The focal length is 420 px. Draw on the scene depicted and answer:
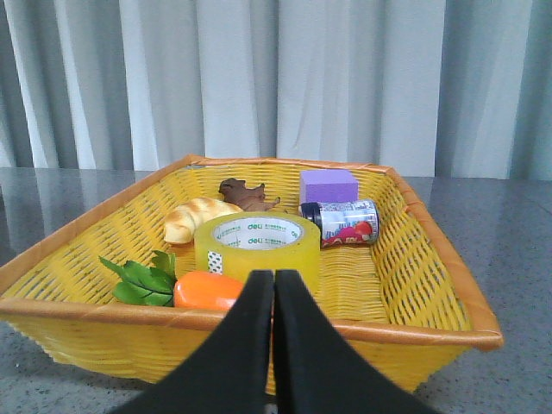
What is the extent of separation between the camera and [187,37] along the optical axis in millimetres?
698

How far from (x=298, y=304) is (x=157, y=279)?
253 millimetres

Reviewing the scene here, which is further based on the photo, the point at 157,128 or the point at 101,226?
the point at 157,128

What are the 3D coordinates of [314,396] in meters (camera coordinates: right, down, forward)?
(0.006, 0.028, 0.060)

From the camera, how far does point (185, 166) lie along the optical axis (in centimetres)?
54.4

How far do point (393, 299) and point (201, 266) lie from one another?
0.500 feet

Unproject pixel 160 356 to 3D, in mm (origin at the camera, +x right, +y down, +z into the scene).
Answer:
(-62, 88, 235)

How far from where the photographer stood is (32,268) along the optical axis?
0.28m

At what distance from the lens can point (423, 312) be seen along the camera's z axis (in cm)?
27.4

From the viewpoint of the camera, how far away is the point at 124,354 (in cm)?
23.9

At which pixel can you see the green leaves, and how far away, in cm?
(142, 279), 32.0 cm

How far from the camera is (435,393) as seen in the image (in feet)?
0.87

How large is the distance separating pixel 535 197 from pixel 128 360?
0.62 meters

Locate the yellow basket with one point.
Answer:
[414, 260]

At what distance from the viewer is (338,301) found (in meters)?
0.34

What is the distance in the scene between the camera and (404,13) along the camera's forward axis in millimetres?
636

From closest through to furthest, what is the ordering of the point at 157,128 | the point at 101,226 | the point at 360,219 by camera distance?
the point at 101,226, the point at 360,219, the point at 157,128

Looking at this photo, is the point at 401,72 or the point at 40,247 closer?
the point at 40,247

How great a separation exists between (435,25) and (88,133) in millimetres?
602
